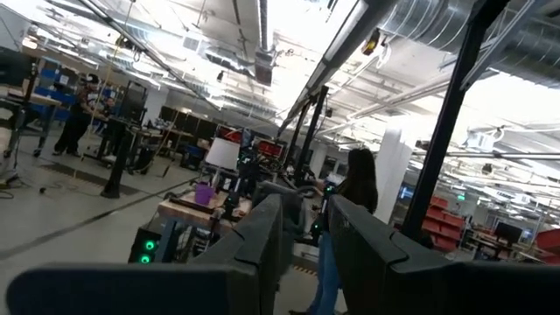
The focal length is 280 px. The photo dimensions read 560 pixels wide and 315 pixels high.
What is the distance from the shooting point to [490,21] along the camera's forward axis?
2.305 ft

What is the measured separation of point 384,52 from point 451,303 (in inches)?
149.19

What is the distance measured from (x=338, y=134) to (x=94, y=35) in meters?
5.043

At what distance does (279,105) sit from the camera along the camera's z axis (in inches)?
229.35

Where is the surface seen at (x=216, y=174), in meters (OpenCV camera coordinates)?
(-0.547, 0.123, 2.382)

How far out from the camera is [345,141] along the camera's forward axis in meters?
5.876

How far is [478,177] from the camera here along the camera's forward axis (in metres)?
5.180

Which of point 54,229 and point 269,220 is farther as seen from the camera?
point 54,229

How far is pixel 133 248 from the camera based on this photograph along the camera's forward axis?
7.250 feet

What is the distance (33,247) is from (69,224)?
0.583m

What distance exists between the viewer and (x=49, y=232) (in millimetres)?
2691

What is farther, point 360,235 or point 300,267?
point 300,267

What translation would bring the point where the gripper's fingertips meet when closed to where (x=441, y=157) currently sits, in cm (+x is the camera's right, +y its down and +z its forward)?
(39.6, -2.4, 60.7)

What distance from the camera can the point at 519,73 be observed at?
2360 mm

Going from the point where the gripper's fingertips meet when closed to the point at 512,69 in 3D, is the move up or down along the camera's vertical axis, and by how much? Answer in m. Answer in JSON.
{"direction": "up", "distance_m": 0.771}

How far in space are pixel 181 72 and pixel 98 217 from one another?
3.417 m

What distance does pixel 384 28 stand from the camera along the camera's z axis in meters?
2.369

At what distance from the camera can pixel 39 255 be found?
7.563 ft

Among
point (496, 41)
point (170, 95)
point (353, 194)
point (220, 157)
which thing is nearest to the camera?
point (496, 41)

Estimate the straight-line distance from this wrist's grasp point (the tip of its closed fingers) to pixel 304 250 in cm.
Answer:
430.2

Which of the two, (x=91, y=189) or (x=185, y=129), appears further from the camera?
(x=185, y=129)

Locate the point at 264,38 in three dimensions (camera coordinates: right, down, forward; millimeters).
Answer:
(-237, -1678, 3923)

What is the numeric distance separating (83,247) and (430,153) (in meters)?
3.085

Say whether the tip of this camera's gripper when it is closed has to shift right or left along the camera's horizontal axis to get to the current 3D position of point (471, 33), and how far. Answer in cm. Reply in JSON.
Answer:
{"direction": "right", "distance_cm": 47.3}

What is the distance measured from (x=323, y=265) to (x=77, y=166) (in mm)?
4981

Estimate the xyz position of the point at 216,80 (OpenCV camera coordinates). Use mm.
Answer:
(-1321, -1618, 5741)

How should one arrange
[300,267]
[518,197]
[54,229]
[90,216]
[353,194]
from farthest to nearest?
[518,197] → [300,267] → [90,216] → [54,229] → [353,194]
